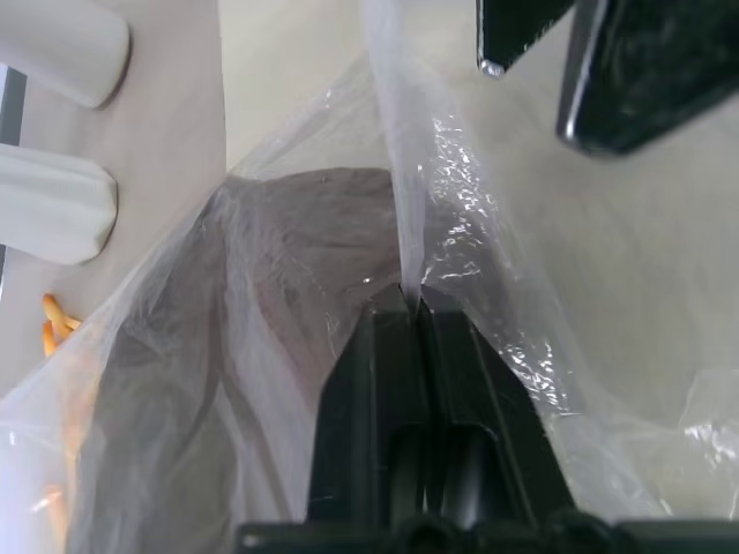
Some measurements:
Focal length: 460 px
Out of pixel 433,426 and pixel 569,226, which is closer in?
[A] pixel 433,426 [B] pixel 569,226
A
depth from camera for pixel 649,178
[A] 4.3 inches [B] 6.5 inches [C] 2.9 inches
A
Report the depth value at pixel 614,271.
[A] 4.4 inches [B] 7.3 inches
A
